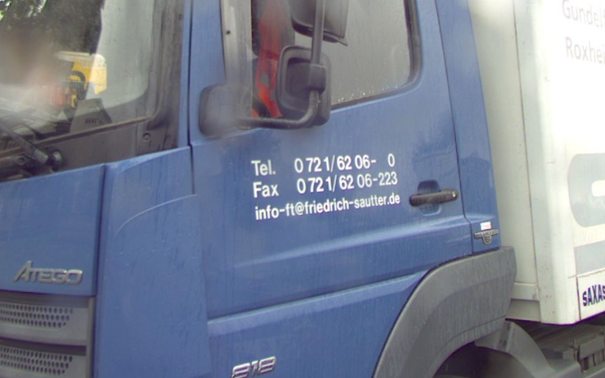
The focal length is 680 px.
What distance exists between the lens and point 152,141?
161cm

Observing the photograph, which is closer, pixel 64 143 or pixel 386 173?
pixel 64 143

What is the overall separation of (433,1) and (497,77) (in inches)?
19.8

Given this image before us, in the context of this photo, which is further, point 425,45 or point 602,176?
point 602,176

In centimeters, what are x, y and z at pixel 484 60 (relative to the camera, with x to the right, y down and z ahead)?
(73, -51, 286)

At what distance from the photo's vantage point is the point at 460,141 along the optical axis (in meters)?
2.50

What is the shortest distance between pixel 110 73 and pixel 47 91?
6.74 ft

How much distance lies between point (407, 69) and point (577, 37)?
34.1 inches

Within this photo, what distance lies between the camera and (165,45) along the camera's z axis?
1.67m

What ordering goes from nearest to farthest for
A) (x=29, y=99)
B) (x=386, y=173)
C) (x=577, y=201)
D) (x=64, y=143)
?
(x=64, y=143) < (x=29, y=99) < (x=386, y=173) < (x=577, y=201)

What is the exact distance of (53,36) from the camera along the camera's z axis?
3.59 metres

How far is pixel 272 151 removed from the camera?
1.81 metres

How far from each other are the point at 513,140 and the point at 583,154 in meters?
0.29

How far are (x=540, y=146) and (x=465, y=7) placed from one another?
587 mm

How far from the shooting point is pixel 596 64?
2951mm

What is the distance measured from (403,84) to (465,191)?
0.43 meters

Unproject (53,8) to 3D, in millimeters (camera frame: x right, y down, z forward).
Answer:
(-1330, -928, 3492)

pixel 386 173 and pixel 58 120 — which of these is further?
pixel 386 173

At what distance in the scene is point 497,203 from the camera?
2.82 metres

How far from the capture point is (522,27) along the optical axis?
2.73 metres

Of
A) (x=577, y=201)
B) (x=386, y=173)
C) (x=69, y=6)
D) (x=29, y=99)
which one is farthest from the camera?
(x=69, y=6)

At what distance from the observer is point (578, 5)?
2.85 meters

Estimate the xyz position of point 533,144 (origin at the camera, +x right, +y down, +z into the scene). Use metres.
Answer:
(0.87, -0.17, 2.74)
